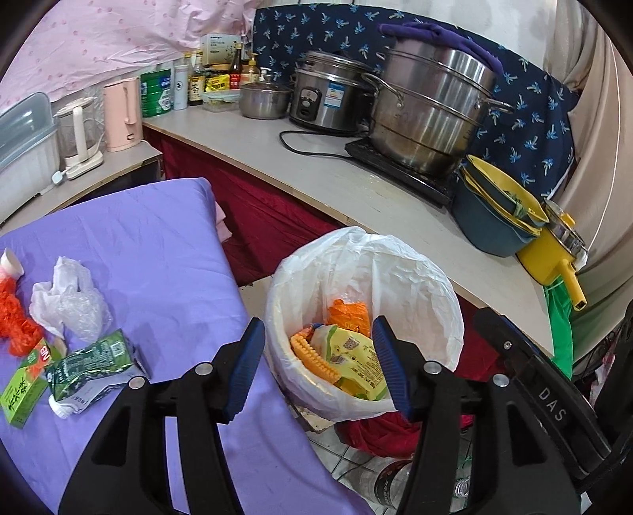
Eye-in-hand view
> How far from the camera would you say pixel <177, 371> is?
I'd estimate 20.1 cm.
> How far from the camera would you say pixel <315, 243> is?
I'd estimate 33.1 cm.
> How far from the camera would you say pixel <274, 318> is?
I'd estimate 24.8 cm.
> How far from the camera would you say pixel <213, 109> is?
I'd estimate 70.0 cm.
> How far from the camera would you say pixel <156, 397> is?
I'd estimate 6.1 cm.
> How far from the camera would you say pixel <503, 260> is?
I'd estimate 42.6 cm.
